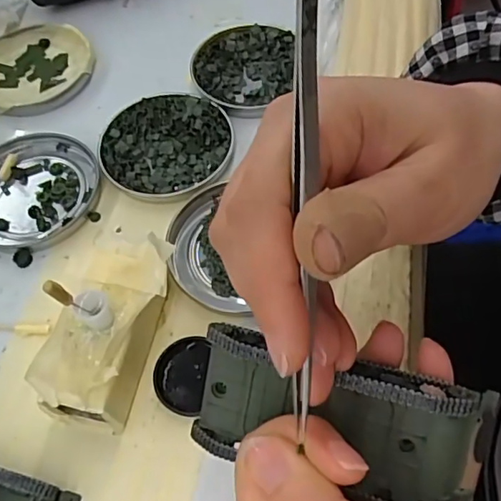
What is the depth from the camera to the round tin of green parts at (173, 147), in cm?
32.5
